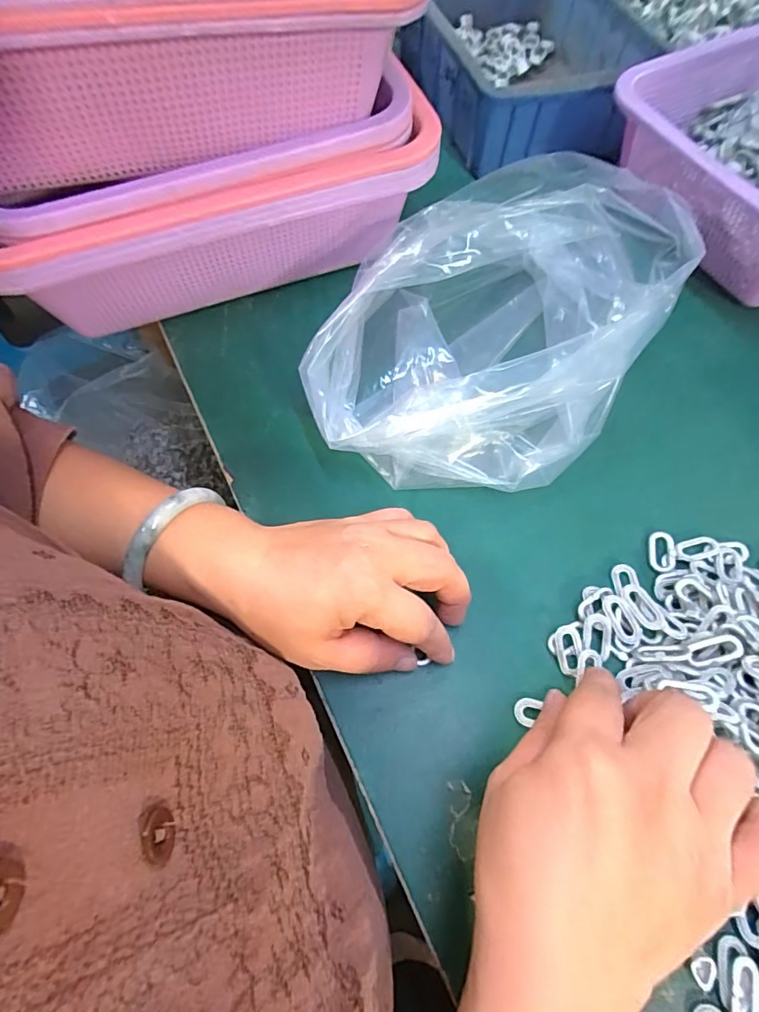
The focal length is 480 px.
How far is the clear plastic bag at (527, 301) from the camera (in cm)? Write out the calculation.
Endpoints: (596, 158), (390, 485)
Physical span ≈ 24.2 cm
Span in the image = √((596 - 390)² + (485 - 158)²) = 386 px
Depth = focal length × physical span / span in the image = 480 × 24.2 / 386 = 30.1 cm
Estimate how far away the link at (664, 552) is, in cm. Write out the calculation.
Endpoints: (661, 532), (661, 573)
Physical span ≈ 2.5 cm
Span in the image = 573 - 532 = 41 px
Depth = focal length × physical span / span in the image = 480 × 2.5 / 41 = 29.3 cm
